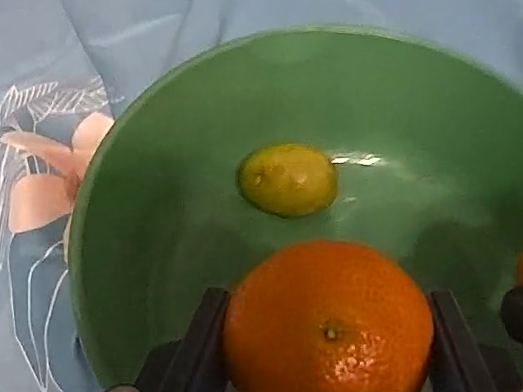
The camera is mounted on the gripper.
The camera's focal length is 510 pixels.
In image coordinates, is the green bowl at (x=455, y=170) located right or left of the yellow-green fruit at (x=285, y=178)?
Right.
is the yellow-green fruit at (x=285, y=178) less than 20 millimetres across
No.
